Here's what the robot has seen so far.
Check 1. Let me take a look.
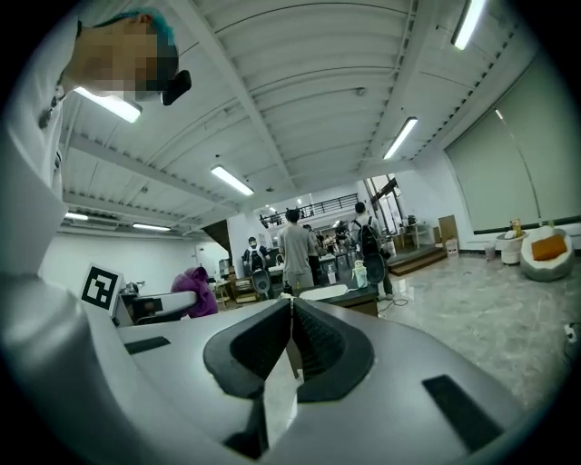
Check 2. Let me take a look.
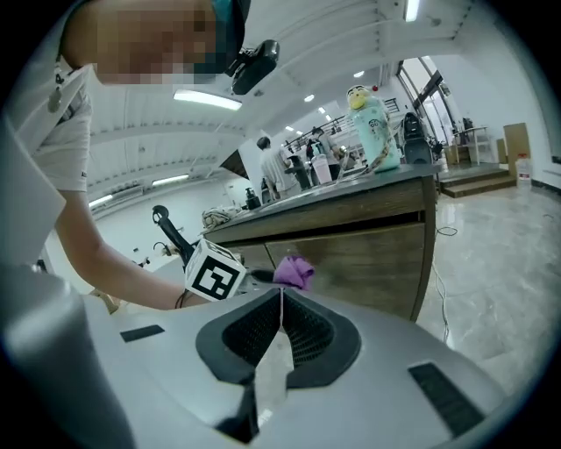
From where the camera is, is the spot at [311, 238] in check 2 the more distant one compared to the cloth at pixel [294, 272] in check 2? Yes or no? Yes.
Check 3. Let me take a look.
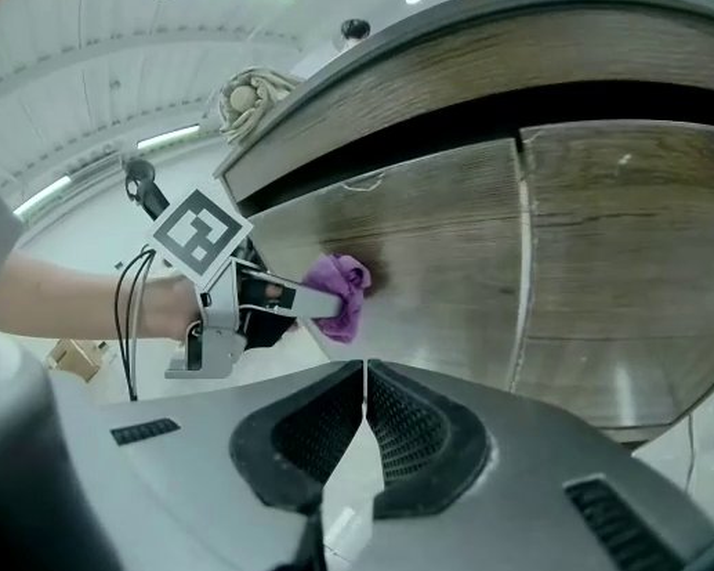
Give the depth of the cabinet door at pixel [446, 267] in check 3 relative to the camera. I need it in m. Its depth is about 0.19 metres.
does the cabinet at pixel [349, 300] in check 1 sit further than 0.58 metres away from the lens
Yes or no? Yes.
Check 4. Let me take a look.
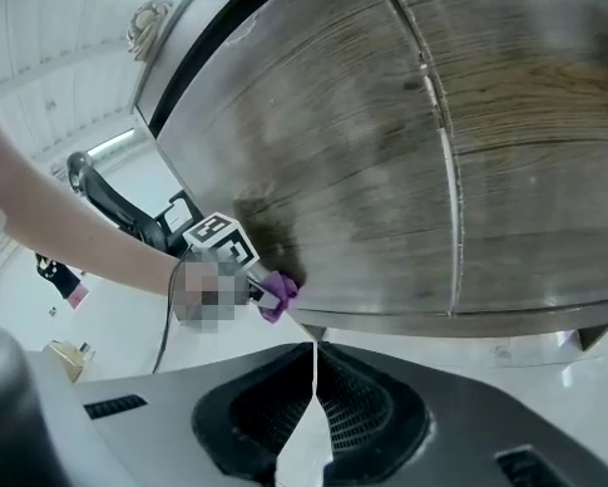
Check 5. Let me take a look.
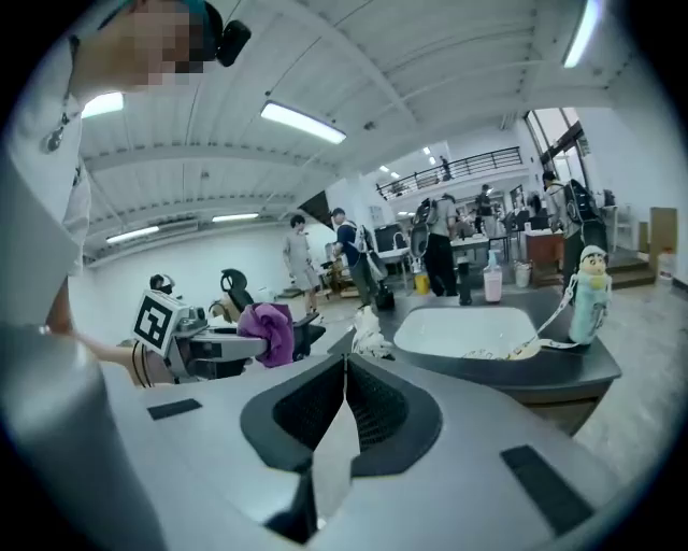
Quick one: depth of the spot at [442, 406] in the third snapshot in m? It's about 0.07 metres away.
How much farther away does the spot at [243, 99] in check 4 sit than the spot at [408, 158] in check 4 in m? Roughly 0.02 metres.
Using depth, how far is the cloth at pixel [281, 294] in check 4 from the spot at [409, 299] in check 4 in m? Around 0.23 metres.
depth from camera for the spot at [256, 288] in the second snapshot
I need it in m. I'd say 0.19 metres.
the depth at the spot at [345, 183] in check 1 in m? 3.65 metres.
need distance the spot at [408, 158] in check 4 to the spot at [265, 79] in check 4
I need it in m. Somewhere around 0.16 metres.
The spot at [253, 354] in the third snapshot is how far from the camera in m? 1.10 metres from the camera.
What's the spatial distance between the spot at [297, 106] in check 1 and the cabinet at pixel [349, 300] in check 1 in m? Around 2.23 metres.
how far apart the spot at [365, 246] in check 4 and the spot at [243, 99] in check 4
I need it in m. roughly 0.23 metres
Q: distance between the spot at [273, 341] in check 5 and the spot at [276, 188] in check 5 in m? Roughly 4.49 metres in a straight line.
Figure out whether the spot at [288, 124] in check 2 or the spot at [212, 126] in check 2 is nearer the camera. Pretty sure it's the spot at [212, 126] in check 2.
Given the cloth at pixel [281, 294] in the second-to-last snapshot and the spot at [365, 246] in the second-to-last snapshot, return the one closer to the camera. The spot at [365, 246] in the second-to-last snapshot is closer to the camera.
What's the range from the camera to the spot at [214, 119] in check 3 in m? Roughly 2.94 metres.
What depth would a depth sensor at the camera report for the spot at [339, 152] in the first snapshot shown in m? About 2.60 metres.
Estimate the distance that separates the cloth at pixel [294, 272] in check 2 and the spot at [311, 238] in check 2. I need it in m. approx 0.09 metres
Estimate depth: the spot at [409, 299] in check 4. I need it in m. It's roughly 0.27 metres from the lens.
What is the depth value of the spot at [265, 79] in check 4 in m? Depth: 0.15 metres.
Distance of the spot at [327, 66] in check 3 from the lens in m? About 0.11 metres.
